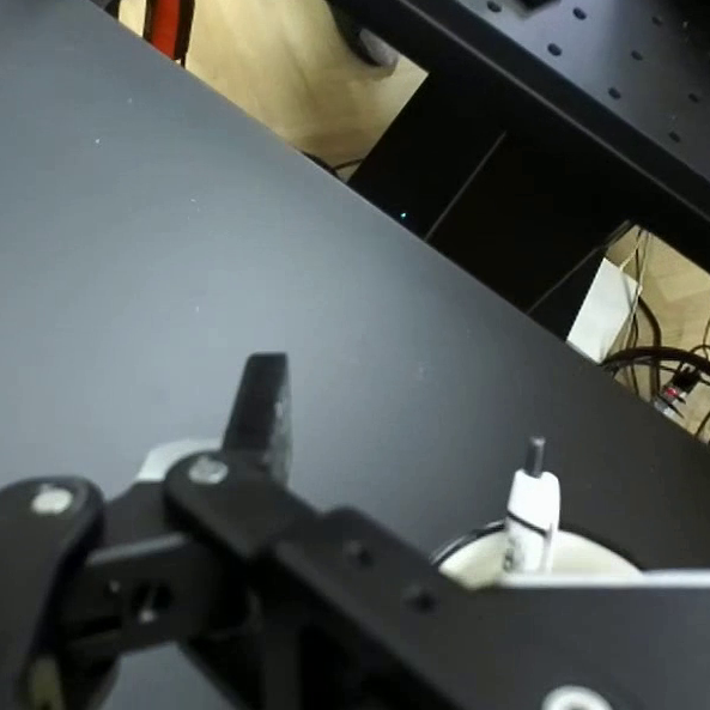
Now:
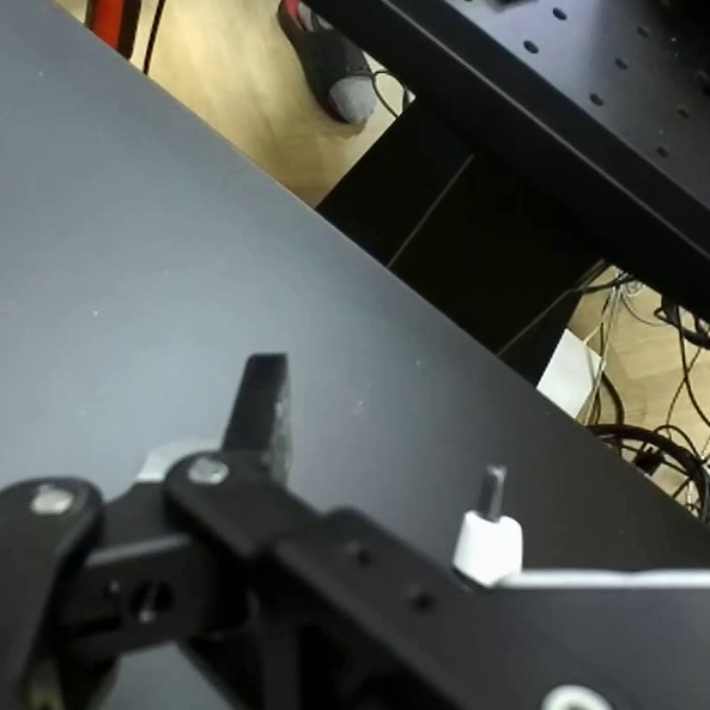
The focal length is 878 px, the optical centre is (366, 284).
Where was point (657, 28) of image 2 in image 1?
[670, 14]
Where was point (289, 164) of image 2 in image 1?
[322, 110]
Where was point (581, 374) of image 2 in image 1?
[617, 301]
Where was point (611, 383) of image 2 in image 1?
[647, 307]
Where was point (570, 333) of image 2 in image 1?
[606, 263]
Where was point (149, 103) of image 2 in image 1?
[221, 118]
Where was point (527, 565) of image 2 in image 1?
[566, 499]
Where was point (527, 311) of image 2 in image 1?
[560, 268]
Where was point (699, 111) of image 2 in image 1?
[709, 93]
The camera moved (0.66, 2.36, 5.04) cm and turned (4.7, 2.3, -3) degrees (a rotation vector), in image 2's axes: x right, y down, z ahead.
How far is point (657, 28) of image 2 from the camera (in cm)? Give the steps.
In image 1: (670, 14)
Lens distortion: small
With the camera's turn undone = (670, 14) rotated by (-4.7, -2.3, 3) degrees = (637, 109)
Shift in y = 109 - 28 = 81 px
Pixels from centre = 109 - 284 = -175 px
Depth = (focal length * move down - pixels from centre * move ahead) / shift = (878 * 2.36 - (-175) * 5.04) / 81 = (2072.08 - (-882)) / 81 = 2954.08 / 81 = 36.5 cm
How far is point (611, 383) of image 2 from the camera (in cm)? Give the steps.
In image 1: (647, 307)
Lens distortion: small
With the camera's turn undone = (647, 307) rotated by (-4.7, -2.3, 3) degrees = (607, 392)
Shift in y = 392 - 383 = 9 px, too small to triangulate
Depth: about 142.0 cm
